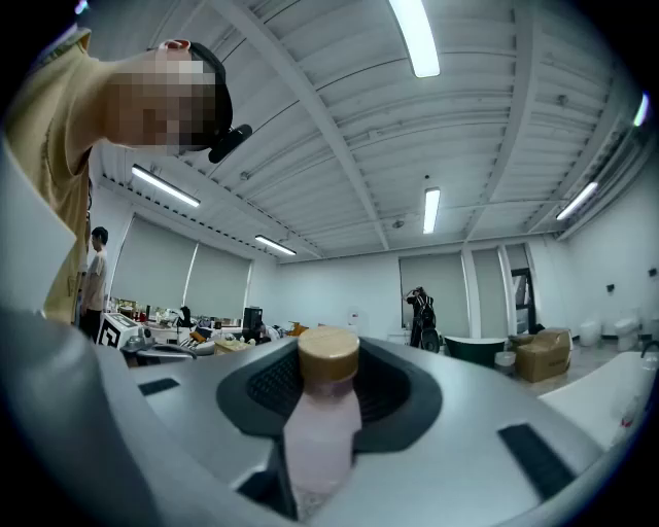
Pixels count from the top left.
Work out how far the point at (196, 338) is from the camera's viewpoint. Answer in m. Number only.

2.24

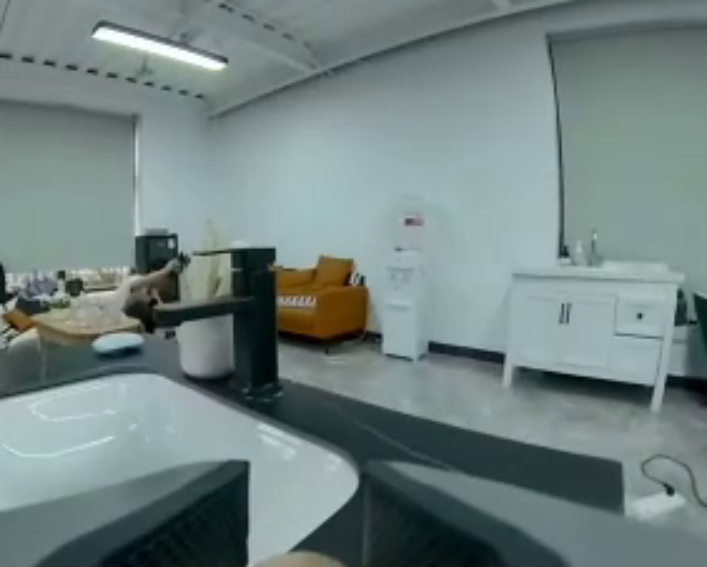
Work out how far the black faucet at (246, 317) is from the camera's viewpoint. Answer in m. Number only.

0.41

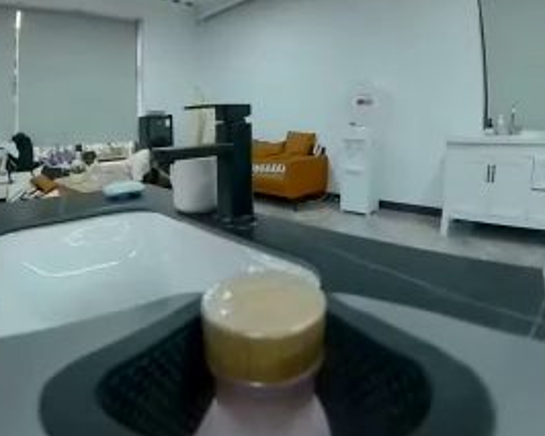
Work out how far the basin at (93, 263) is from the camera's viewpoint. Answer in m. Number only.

0.42

